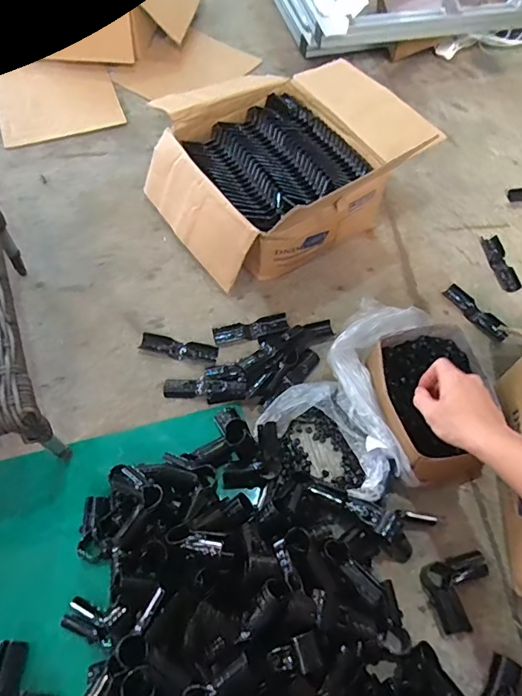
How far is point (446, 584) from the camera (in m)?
0.605
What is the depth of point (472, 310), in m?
0.855
